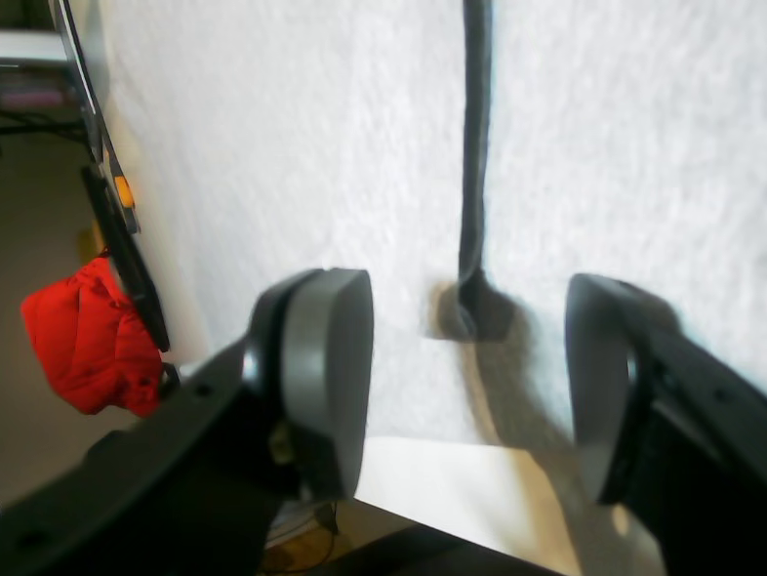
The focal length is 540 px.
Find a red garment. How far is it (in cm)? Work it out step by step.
Location: (91, 337)
Opposite edges: (58, 281), (127, 409)
Span in the image = √((127 - 58)² + (409 - 281)²) = 145 px
Physical span ≈ 50.3 cm
Depth = focal length · physical span / span in the image = 540 · 50.3 / 145 = 187.3 cm
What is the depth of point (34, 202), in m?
2.82
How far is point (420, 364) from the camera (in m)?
0.18
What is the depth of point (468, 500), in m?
0.18
